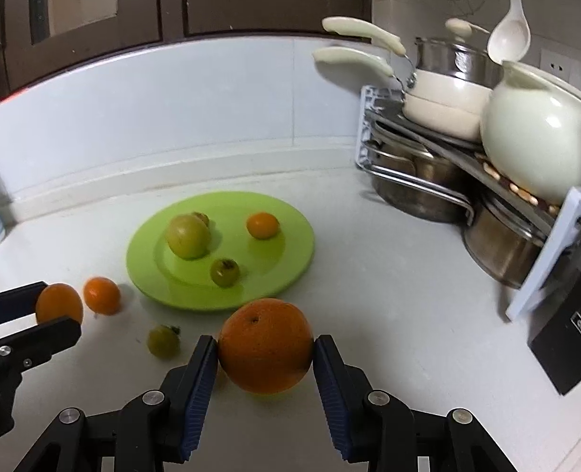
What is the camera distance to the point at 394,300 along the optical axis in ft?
0.943

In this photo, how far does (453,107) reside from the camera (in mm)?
324

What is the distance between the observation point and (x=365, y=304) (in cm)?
28.2

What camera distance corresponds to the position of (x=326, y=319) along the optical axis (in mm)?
266

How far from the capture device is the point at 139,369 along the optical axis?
20.8 cm

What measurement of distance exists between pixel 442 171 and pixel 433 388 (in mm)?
286

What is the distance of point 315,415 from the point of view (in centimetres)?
18.9

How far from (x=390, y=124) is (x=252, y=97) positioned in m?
0.227

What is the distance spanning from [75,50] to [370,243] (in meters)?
0.603

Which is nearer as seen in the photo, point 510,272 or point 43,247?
point 510,272

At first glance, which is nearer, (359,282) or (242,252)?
(359,282)

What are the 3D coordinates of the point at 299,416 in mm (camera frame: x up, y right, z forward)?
(-133, 9, 188)

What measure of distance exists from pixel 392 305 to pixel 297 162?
334 millimetres

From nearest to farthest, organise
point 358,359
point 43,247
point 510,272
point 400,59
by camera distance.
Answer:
1. point 358,359
2. point 510,272
3. point 43,247
4. point 400,59

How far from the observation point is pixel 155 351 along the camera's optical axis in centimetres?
21.0

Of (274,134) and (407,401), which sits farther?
(274,134)

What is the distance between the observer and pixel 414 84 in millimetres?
366

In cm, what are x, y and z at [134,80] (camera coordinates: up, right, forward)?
(25.8, -24.2, 37.5)

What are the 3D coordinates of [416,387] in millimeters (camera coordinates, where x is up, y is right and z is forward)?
(-124, 109, 206)

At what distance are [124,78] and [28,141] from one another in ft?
0.729

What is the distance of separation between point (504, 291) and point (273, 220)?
31.5 cm

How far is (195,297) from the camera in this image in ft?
0.855

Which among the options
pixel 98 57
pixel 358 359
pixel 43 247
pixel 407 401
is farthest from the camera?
pixel 98 57
